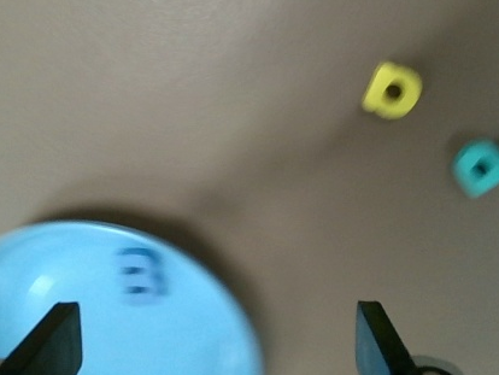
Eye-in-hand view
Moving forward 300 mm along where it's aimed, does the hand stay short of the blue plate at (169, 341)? no
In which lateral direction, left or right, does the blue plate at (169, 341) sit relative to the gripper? left
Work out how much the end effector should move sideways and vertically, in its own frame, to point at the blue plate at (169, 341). left: 42 mm, then down: 83 mm
